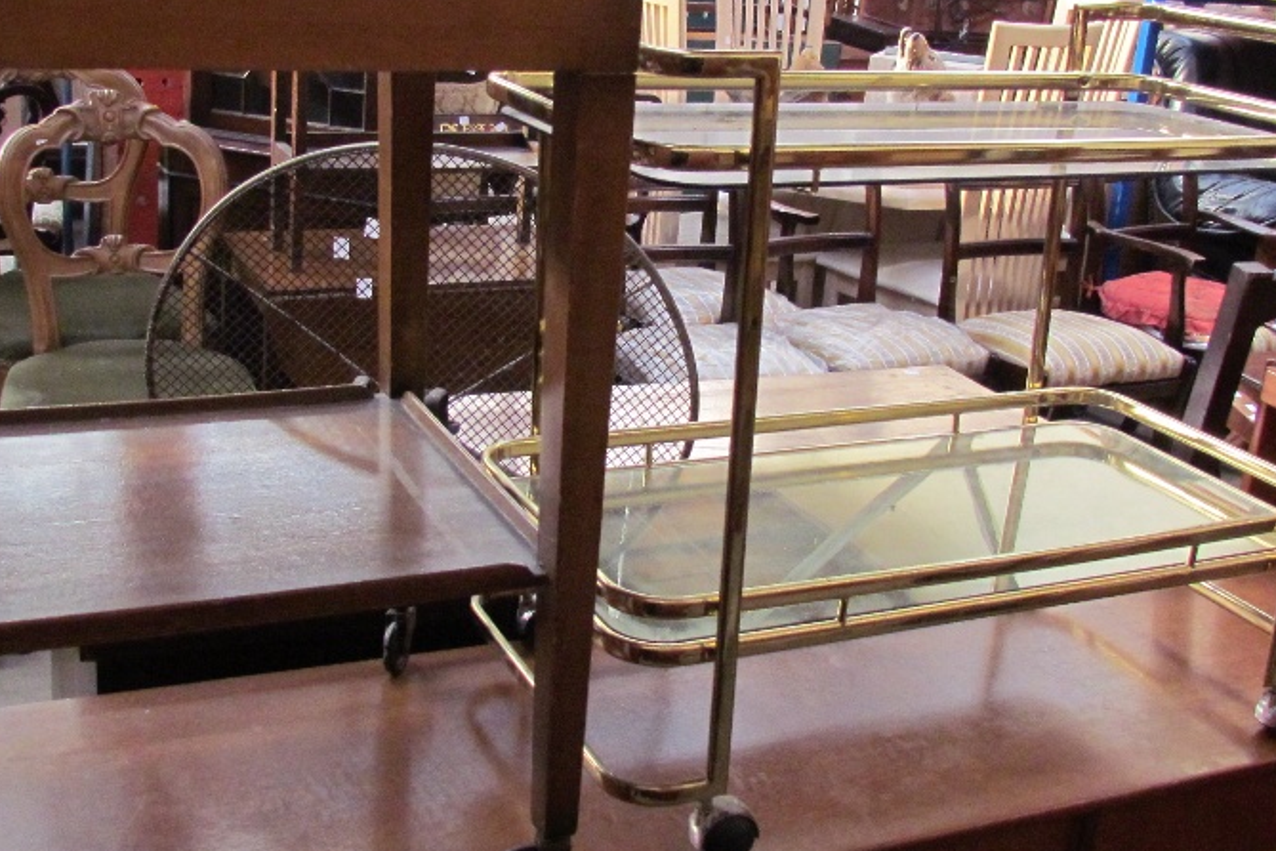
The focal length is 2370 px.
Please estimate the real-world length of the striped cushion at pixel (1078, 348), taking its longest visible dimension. Roughly 0.44 meters.
